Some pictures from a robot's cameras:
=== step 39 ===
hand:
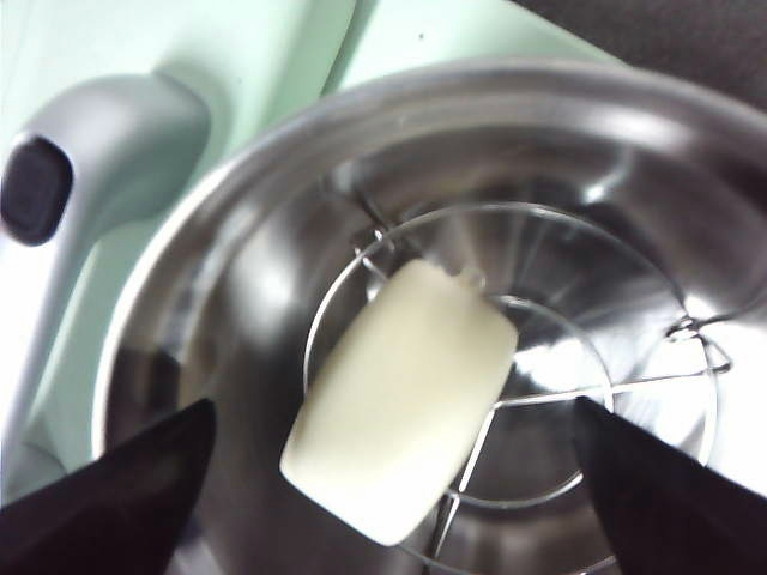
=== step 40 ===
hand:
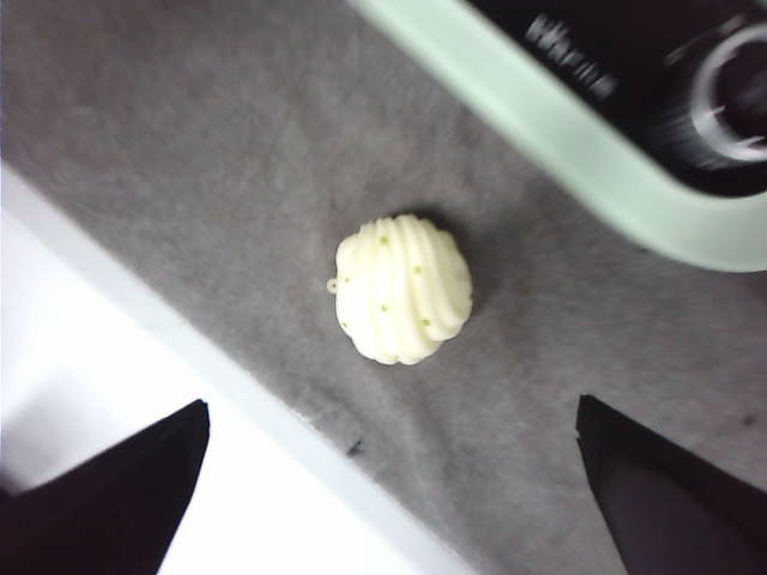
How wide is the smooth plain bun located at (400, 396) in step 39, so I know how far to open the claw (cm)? Close to 3.6 cm.
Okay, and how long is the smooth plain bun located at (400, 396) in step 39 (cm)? Around 6.0 cm, longest side.
